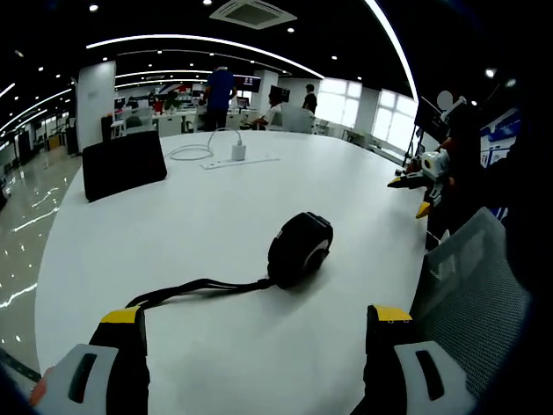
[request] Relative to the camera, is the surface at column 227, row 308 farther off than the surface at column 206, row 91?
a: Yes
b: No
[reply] b
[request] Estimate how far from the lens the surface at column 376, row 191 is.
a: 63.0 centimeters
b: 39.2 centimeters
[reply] a
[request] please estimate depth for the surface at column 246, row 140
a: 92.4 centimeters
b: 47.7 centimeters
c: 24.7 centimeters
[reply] a
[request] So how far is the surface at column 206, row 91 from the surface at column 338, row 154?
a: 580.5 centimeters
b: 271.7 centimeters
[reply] b
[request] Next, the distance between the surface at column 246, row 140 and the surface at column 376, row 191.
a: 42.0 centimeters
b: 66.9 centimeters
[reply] b
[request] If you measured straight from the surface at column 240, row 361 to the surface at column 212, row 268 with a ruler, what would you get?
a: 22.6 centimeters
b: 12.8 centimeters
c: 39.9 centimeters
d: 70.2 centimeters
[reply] b
